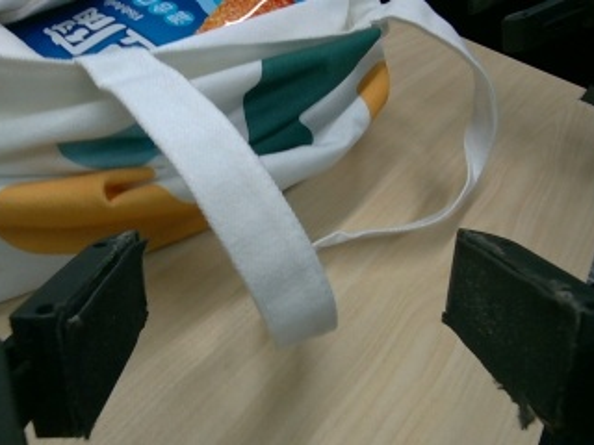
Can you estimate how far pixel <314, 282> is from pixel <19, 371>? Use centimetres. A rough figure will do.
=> approximately 8 centimetres
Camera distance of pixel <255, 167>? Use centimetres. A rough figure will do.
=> approximately 12 centimetres
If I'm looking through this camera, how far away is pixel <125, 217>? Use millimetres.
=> approximately 151 millimetres
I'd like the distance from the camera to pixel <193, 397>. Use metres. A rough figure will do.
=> approximately 0.17 metres
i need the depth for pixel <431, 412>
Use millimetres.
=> approximately 187 millimetres
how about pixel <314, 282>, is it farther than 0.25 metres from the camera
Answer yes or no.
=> no
